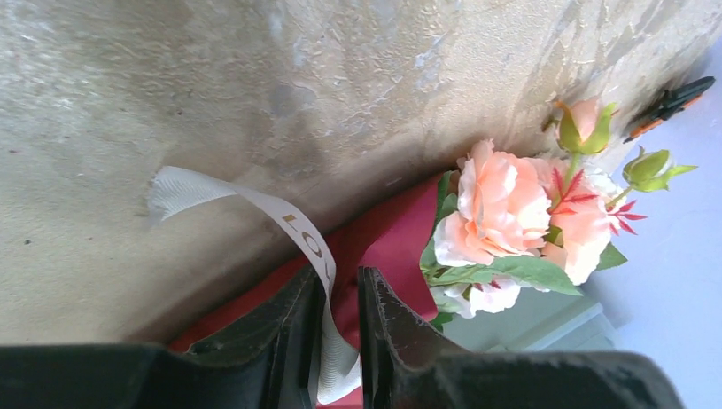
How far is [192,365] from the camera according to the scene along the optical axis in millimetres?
37

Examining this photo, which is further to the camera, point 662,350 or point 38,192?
point 662,350

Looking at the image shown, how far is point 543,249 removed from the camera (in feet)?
0.697

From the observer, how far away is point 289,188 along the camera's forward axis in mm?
153

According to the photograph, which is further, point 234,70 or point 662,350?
point 662,350

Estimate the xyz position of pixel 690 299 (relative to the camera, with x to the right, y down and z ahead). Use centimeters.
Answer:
(37.2, 10.7, 42.6)

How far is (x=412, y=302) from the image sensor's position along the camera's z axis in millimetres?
160

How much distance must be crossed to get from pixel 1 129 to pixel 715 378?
67.8cm

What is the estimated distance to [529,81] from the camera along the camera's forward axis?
0.180 metres

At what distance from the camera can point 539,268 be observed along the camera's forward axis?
0.199m

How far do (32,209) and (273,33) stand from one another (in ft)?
0.266

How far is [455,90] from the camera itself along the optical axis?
0.157 m

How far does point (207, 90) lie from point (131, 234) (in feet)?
0.204

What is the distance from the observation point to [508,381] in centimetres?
3.1

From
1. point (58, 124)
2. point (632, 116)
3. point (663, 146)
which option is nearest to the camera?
point (58, 124)

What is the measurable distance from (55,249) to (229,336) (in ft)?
0.269

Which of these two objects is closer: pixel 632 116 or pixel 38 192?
pixel 38 192

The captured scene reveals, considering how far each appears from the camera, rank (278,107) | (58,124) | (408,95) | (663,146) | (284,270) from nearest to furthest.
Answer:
(58,124) → (278,107) → (408,95) → (284,270) → (663,146)

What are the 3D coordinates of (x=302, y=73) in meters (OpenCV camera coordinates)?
(-0.017, -0.039, 0.112)

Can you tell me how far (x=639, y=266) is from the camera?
1.569 feet

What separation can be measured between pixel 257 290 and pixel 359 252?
66 millimetres

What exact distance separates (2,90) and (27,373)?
0.076m

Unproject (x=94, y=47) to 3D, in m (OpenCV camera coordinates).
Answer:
(-0.057, -0.033, 0.080)
